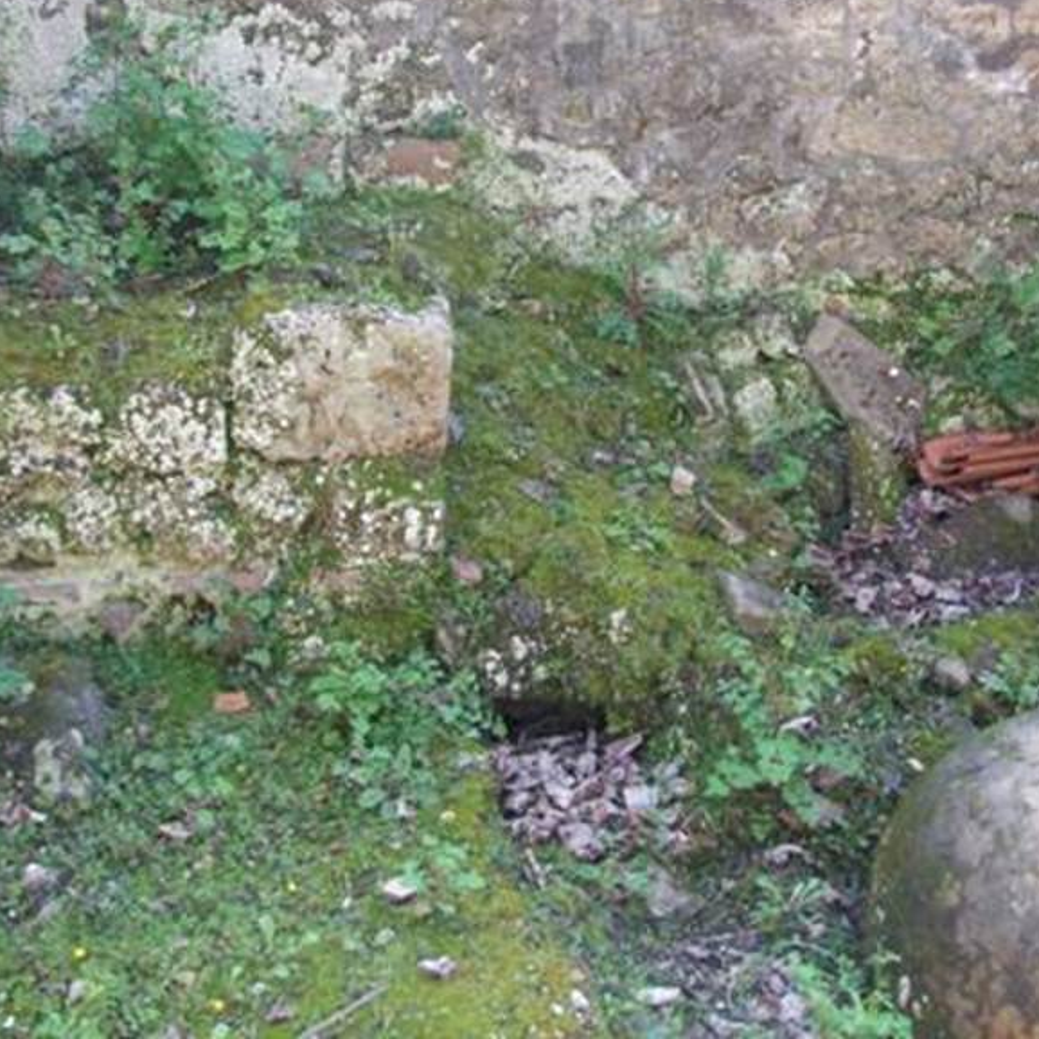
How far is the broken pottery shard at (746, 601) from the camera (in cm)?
366.8
